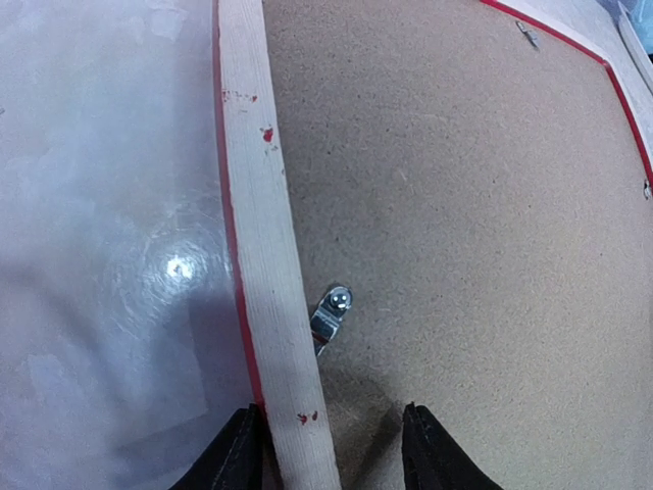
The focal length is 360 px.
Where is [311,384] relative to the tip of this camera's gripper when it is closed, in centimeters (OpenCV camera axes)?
(-0.6, -1.2, 0.1)

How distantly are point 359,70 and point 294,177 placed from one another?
0.056m

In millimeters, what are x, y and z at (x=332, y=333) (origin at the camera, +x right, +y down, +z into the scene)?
(1, 27, 108)

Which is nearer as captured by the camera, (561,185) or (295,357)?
(295,357)

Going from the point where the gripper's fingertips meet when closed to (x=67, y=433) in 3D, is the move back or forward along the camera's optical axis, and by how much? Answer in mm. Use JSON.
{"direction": "back", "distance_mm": 18}

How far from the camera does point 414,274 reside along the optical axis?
121mm

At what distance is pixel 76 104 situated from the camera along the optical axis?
9.4 cm

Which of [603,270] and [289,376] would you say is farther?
[603,270]

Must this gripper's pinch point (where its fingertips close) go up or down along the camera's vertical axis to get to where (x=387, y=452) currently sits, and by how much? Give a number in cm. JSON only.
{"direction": "down", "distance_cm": 1.8}

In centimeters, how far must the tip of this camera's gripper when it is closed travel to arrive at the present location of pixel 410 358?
3.6

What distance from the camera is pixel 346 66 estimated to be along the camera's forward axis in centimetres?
13.1

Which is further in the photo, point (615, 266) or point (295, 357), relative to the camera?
point (615, 266)

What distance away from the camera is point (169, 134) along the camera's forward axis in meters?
0.104

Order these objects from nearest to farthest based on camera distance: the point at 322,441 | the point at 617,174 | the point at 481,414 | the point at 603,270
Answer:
the point at 322,441 → the point at 481,414 → the point at 603,270 → the point at 617,174

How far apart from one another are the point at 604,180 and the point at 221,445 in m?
0.236

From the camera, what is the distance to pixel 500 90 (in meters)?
0.157

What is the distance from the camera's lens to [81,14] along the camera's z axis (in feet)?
0.322

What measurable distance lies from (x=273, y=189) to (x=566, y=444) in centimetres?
17.5

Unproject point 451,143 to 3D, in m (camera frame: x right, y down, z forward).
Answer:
(0.051, -0.042, 0.138)

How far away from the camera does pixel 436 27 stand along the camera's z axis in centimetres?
15.4

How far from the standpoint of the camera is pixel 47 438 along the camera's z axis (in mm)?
73

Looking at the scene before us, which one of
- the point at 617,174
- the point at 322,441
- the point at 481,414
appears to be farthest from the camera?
the point at 617,174

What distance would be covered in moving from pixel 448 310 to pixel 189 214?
0.303 feet

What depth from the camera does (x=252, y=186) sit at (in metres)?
0.101

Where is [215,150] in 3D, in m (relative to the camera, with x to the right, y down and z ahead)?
(-0.036, -0.030, 0.109)

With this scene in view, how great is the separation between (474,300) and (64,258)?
0.139m

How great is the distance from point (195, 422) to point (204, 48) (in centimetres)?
12.6
